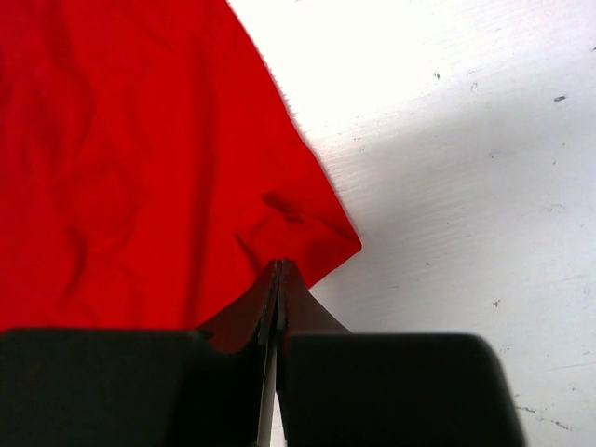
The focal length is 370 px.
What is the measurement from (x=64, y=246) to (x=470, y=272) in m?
0.22

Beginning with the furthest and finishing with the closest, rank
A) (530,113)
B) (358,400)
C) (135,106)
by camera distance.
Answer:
(135,106) → (530,113) → (358,400)

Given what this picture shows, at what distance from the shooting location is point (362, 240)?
0.600 ft

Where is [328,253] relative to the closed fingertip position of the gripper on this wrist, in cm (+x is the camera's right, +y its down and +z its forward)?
(2.1, -0.4, 3.4)

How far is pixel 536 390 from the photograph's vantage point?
0.19 metres

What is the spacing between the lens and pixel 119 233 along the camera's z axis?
0.20 m

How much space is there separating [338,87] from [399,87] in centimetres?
2.7

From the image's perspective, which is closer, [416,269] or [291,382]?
[291,382]

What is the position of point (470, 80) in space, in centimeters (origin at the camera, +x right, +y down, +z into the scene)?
(7.4, -6.4, 15.5)

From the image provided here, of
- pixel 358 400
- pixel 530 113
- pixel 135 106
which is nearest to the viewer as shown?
pixel 358 400

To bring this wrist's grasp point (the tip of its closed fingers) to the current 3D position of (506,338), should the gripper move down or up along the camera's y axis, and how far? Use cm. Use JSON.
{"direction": "down", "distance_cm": 4.0}

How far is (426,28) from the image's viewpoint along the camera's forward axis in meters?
0.15

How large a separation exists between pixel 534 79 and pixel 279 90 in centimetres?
10.9

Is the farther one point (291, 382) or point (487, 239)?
point (487, 239)

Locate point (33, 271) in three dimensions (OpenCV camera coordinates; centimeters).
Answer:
(-15.7, 2.5, 21.4)

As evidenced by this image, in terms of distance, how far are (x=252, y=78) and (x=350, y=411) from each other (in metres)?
0.16

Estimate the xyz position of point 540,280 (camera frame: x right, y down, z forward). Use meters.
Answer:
(0.118, 0.025, 0.176)

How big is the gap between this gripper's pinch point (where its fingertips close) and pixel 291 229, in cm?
3.8

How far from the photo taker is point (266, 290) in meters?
0.11

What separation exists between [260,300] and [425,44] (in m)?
0.13

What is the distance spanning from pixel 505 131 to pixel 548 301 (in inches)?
3.43

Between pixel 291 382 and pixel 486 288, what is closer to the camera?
pixel 291 382

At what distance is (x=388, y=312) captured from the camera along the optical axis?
192mm

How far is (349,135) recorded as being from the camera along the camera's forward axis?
16.9 centimetres

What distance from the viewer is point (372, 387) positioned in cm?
3.1

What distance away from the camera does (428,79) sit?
15.7 cm

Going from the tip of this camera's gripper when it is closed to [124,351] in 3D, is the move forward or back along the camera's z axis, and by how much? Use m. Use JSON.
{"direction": "back", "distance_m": 0.117}
